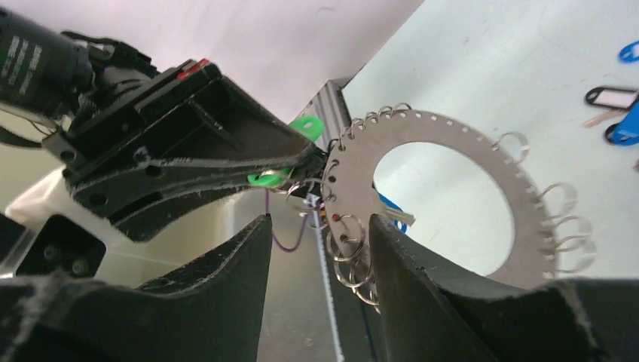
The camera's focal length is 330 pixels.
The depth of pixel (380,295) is 4.7 in.
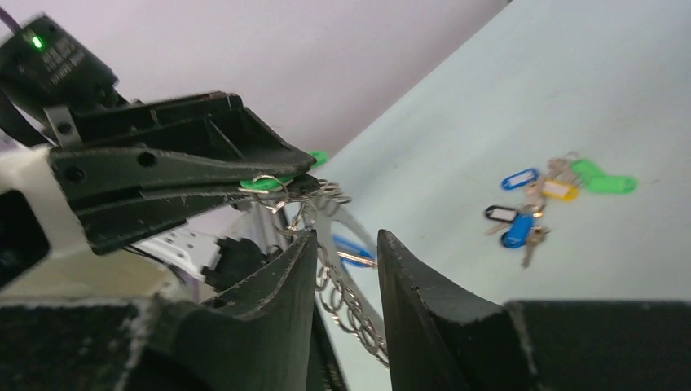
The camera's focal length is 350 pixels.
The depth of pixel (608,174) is 16.0 in.
